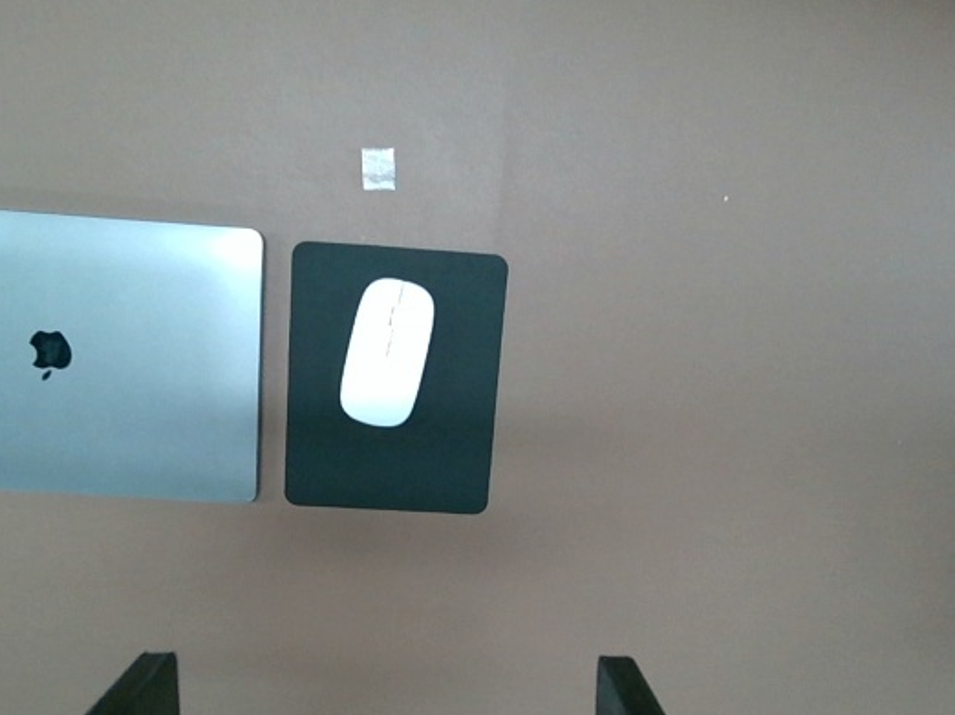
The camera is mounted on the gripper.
To center the white mouse on the tool axis, the gripper moves 24mm to the left and 68mm up.
The axial distance from the jaws to the white mouse is 371mm.
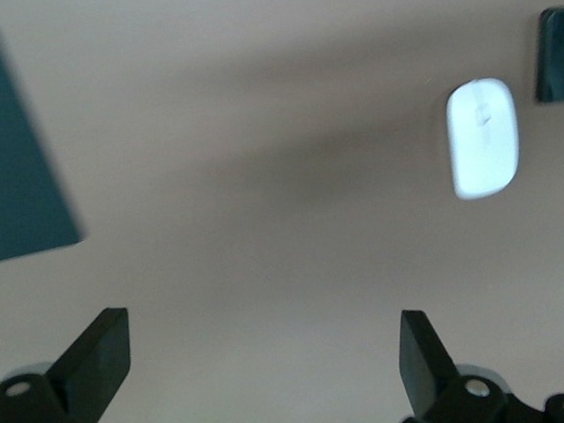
To center the mouse on the tool axis, the gripper moves 181mm to the right and 46mm up.
The axial distance from the jaws to the mouse is 259mm.
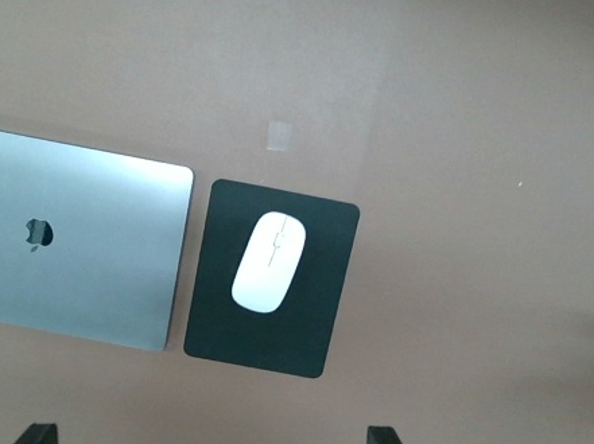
To center the mouse on the tool axis, the gripper moves 34mm to the right and 5mm up.
The axial distance from the jaws to the mouse is 394mm.
